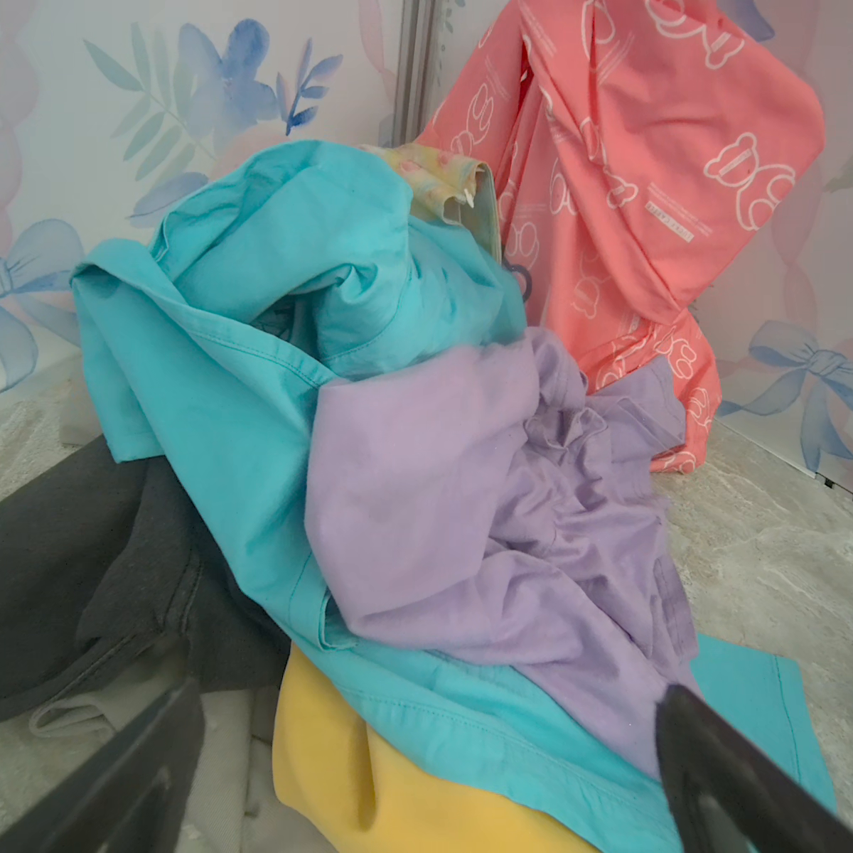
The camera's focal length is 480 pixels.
Input: To move the dark grey garment located at (118, 578) toward the frame edge it is already nearest, should the wrist yaw left or right?
(A) left
(B) right
Output: (B)
Input: The teal garment located at (288, 286) lands on which side, right or left, if the image is flipped top-to-bottom?
(A) left
(B) right
Output: (A)
Input: Does dragging the coral-pink cloth located at (644, 129) leftward take it away from the middle of the image?
(A) yes
(B) no
Output: (B)
